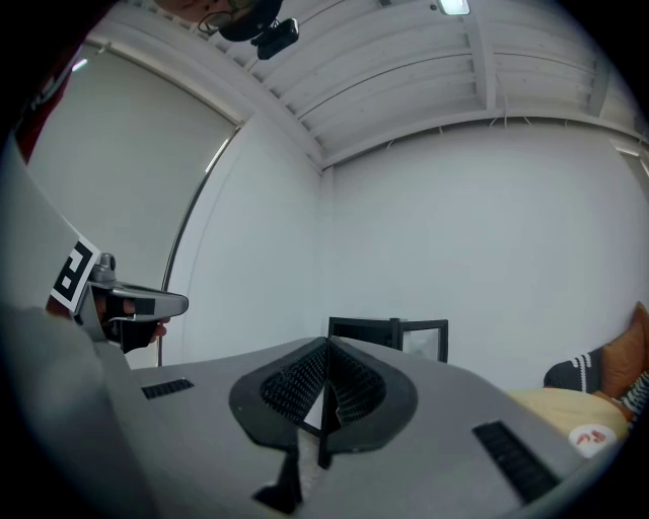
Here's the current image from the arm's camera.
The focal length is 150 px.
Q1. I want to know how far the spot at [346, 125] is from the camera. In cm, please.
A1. 150 centimeters

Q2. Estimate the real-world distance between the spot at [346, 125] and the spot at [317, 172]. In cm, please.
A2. 72 centimeters

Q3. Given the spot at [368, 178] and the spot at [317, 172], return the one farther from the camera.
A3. The spot at [317, 172]

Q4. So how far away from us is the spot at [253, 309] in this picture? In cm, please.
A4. 95 centimeters

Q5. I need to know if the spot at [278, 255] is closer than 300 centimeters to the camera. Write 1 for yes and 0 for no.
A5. 1

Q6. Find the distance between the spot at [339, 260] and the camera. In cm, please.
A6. 148 centimeters

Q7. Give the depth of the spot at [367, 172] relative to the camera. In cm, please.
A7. 162 centimeters

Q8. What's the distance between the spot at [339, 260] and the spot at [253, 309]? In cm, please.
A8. 89 centimeters

